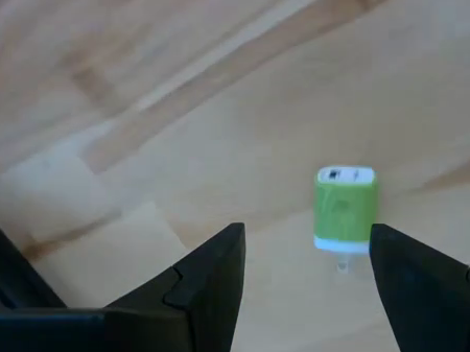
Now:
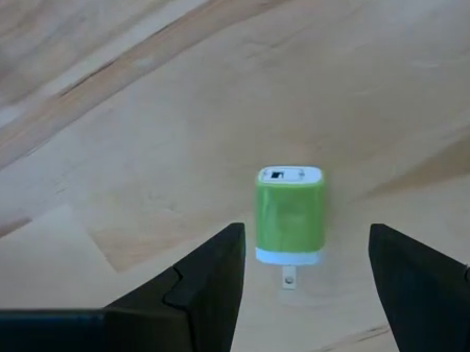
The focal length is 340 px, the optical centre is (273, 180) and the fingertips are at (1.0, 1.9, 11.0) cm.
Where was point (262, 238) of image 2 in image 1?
[321, 229]
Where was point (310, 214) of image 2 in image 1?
[362, 209]
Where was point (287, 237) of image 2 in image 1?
[342, 228]
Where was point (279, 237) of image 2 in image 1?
[335, 228]
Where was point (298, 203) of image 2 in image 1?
[352, 199]
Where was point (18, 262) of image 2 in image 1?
[111, 251]
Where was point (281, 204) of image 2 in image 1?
[337, 200]
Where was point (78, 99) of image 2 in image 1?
[164, 112]
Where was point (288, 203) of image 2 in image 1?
[343, 199]
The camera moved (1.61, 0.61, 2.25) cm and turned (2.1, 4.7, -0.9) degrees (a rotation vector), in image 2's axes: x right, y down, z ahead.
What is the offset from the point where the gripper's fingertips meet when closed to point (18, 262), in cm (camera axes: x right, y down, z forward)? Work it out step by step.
Same point in image 1: (111, 251)
Lens distortion: small
Corrected for the turn = (111, 251) rotated by (-2.1, -4.7, 0.9) degrees = (72, 265)
Shift in x = 72 − 18 = 54 px
Pixels from centre = 72 − 273 = -201 px
Depth = (focal length × move right − pixels from centre × move ahead) / shift = (340 × 1.61 − (-201) × 2.25) / 54 = (547.4 − (-452.25)) / 54 = 999.65 / 54 = 18.5 cm
Right of the camera ≈ -14.1 cm
Down from the camera ≈ 4.6 cm
From the fingertips = (right, down, depth) − fingertips = (-14.1, 4.6, 18.5) − (1.0, 1.9, 11.0) = (-15.1, 2.7, 7.5) cm
Is that point where the fingertips would close? no
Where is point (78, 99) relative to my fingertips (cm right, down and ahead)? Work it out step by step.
Same point in image 1: (164, 112)
Lens distortion: small
Corrected for the turn = (164, 112) rotated by (-2.1, -4.7, 0.9) degrees = (134, 121)
Shift in x = 134 − 78 = 56 px
Pixels from centre = 134 − 273 = -139 px
Depth = (focal length × move right − pixels from centre × move ahead) / shift = (340 × 1.61 − (-139) × 2.25) / 56 = (547.4 − (-312.75)) / 56 = 860.15 / 56 = 15.4 cm
Right of the camera = (x − centre x) × depth / focal length = (78 − 273) × 15.4 / 340 = -8.8 cm
Down from the camera = (y − centre y) × depth / focal length = (99 − 180) × 15.4 / 340 = -3.7 cm
From the fingertips = (right, down, depth) − fingertips = (-8.8, -3.7, 15.4) − (1.0, 1.9, 11.0) = (-9.8, -5.6, 4.4) cm
Is that point where the fingertips would close? no
